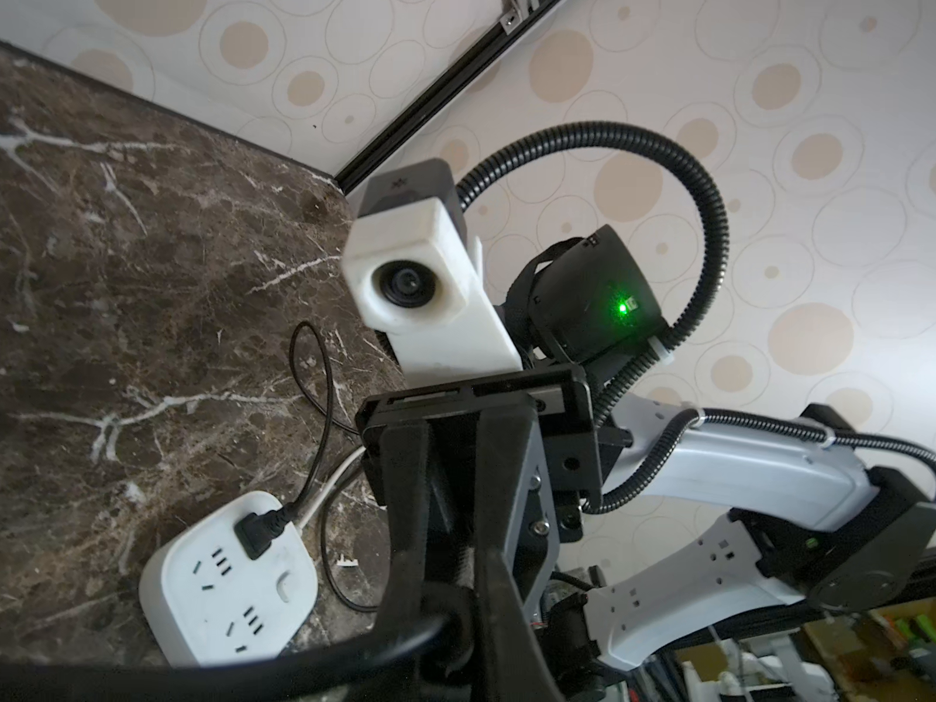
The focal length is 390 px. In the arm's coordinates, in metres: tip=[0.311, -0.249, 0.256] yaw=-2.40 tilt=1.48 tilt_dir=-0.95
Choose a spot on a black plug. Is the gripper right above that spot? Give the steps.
Black plug: pixel (256, 530)
Where the gripper would land: below the image
Offset right in the image ≈ 0.048 m
Offset up in the image ≈ 0.109 m
Image right, in the arm's axes = (cos(yaw), sin(yaw)) = (cos(-2.40), sin(-2.40)) = (-0.737, -0.675)
Image up, in the arm's axes = (-sin(yaw), cos(yaw)) = (0.675, -0.737)
Move = offset right × image right + offset up × image up = 0.048 × (-0.737, -0.675) + 0.109 × (0.675, -0.737) = (0.038, -0.113) m
Goal = tip + move = (0.311, -0.249) + (0.038, -0.113) = (0.349, -0.362) m
Length of the move = √(0.038² + (-0.113)²) = 0.119 m
Lined up (within 0.02 m)? 0.119 ≥ 0.02, so no
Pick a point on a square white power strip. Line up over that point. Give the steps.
Square white power strip: pixel (224, 605)
Where the gripper would land: below the image
Offset right in the image ≈ 0.051 m
Offset up in the image ≈ 0.066 m
Image right, in the arm's axes = (cos(yaw), sin(yaw)) = (cos(-2.40), sin(-2.40)) = (-0.737, -0.675)
Image up, in the arm's axes = (-sin(yaw), cos(yaw)) = (0.675, -0.737)
Move = offset right × image right + offset up × image up = 0.051 × (-0.737, -0.675) + 0.066 × (0.675, -0.737) = (0.007, -0.083) m
Goal = tip + move = (0.311, -0.249) + (0.007, -0.083) = (0.318, -0.332) m
Length of the move = √(0.007² + (-0.083)²) = 0.083 m
Lined up before the move (within 0.02 m)? 0.083 ≥ 0.02, so no
